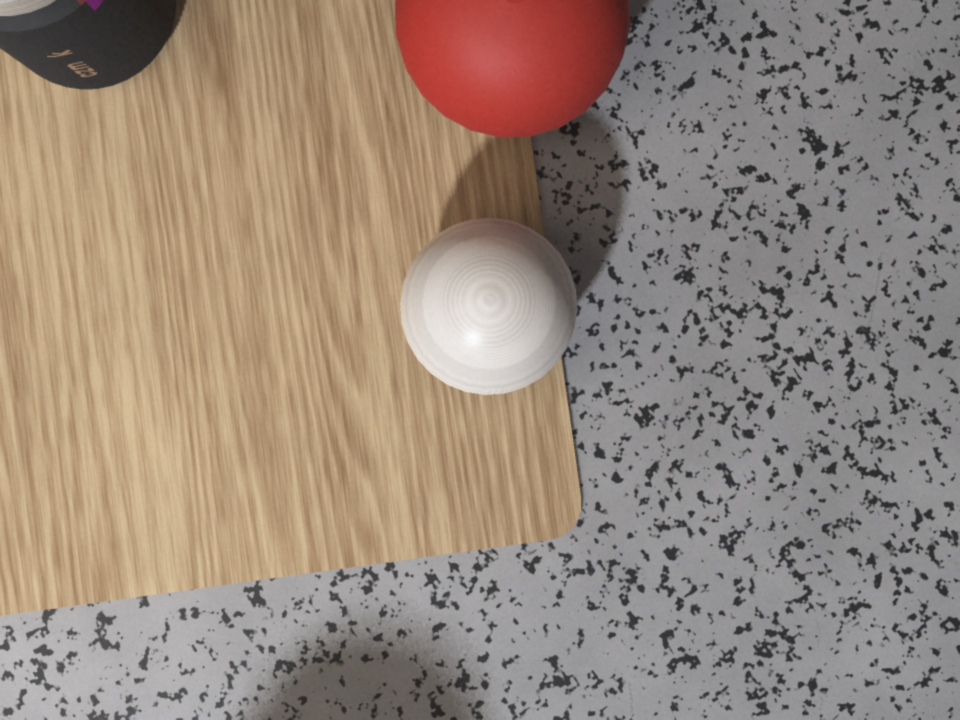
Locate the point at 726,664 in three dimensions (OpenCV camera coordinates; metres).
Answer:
(0.084, 0.104, 0.447)

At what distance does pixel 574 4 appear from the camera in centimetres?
38.5

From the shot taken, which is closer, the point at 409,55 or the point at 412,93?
the point at 409,55

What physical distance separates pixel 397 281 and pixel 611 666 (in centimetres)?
15.1

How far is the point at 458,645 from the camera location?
1.468 feet

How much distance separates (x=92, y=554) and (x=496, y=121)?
20.1cm

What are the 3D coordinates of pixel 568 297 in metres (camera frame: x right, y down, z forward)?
(0.028, -0.019, 0.407)

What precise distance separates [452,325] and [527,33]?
0.292 feet

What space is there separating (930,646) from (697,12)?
233 mm

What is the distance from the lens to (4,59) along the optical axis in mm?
451

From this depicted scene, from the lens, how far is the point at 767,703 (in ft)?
1.47

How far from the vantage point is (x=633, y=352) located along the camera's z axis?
0.45m

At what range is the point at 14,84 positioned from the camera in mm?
451

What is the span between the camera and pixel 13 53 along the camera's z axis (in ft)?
1.33

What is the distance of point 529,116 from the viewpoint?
40.1 cm

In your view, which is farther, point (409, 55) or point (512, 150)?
point (512, 150)

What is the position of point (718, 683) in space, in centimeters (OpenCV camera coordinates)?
(8.2, 11.1, 44.7)

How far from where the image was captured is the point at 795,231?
17.75 inches

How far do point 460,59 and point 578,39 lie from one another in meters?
0.04

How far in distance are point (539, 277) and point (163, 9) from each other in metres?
0.16

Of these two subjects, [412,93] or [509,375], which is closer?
[509,375]
